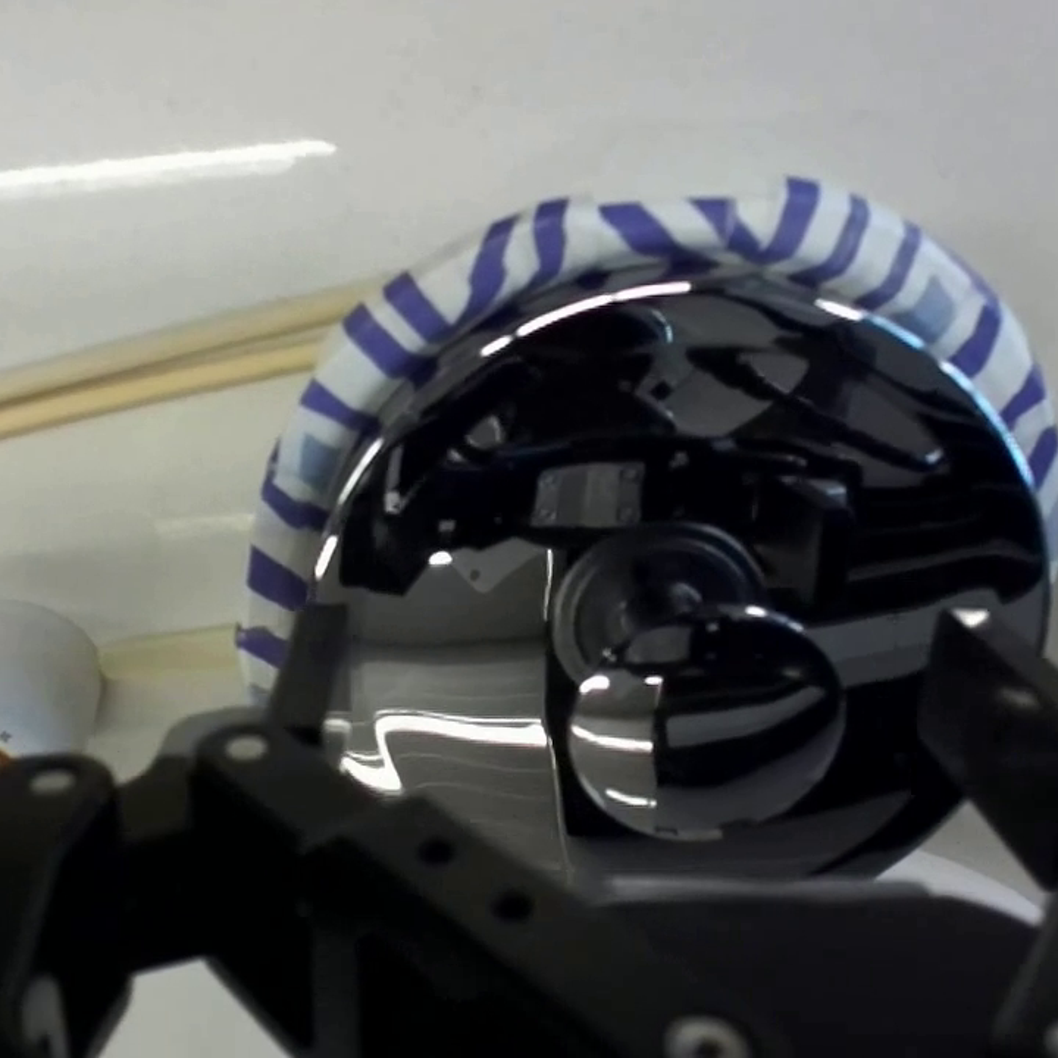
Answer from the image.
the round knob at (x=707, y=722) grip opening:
4.4 cm
